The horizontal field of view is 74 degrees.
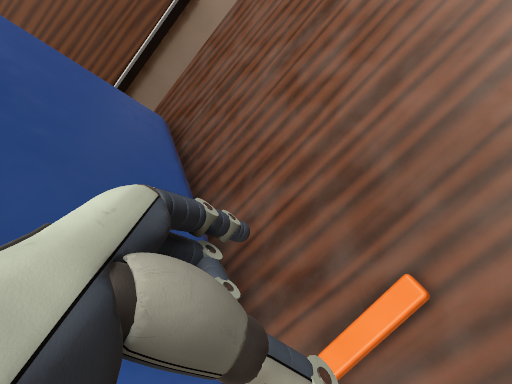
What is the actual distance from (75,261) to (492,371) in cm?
21.8

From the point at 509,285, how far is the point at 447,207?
6.0cm

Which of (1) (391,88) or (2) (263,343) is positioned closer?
(2) (263,343)

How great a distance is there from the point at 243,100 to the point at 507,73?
31.4cm

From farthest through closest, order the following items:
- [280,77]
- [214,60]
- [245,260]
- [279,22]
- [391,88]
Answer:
[214,60] > [279,22] > [280,77] > [245,260] > [391,88]

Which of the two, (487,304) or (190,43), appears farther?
(190,43)

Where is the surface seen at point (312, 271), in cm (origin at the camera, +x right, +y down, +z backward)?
(4.8, 6.8, -28.9)

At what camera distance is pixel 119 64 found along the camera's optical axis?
101.9 cm

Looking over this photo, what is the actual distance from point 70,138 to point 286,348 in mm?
315

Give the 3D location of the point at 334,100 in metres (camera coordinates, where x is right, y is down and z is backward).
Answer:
(0.082, -0.096, -0.355)

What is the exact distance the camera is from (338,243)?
282mm

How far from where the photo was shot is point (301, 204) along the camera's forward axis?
1.076 ft

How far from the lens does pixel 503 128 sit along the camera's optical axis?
0.230 metres

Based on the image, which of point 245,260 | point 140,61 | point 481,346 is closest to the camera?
point 481,346

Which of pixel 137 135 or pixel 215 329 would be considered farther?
pixel 137 135

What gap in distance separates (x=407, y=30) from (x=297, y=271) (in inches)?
9.87

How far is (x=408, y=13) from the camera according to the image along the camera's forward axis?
0.332m

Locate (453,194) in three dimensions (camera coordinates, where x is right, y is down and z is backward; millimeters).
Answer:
(137, 2, -235)

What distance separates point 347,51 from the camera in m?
0.372

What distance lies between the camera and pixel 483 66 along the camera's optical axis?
258 mm

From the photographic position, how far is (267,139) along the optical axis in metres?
0.407

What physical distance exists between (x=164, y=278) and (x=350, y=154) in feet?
0.862

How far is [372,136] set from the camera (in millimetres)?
303
